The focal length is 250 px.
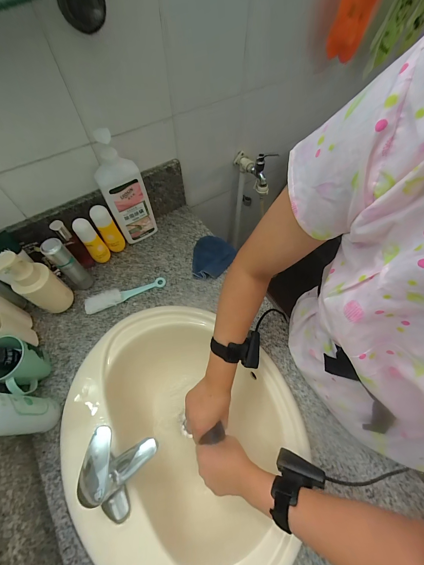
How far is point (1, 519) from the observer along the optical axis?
1.133ft

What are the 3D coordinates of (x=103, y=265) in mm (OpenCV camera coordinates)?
(-292, -47, 669)

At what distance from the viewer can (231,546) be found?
42.4 cm

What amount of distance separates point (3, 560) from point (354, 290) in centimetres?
54.5

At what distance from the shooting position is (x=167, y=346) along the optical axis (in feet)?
1.91

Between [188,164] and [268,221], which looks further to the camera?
[188,164]

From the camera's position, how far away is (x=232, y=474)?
1.269ft

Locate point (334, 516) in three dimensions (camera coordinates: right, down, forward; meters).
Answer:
(0.142, 0.270, 0.287)

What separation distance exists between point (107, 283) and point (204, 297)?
0.26 meters

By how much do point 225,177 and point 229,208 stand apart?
14.3 cm

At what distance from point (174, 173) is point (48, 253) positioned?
363 mm

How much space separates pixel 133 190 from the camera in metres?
0.57

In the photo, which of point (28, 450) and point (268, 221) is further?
point (28, 450)

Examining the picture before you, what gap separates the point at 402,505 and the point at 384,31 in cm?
108.0

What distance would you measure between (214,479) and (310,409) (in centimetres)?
22.7

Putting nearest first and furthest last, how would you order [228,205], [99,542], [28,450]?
[99,542], [28,450], [228,205]

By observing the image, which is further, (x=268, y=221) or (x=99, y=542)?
(x=99, y=542)

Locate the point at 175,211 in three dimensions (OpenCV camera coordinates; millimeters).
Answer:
(-109, -212, 743)

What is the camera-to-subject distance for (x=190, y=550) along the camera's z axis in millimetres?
407

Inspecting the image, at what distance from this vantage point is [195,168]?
71.0cm

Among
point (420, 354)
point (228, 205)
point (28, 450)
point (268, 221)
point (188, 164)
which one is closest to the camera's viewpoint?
point (420, 354)

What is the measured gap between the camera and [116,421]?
19.53 inches

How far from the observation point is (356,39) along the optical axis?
0.59 m
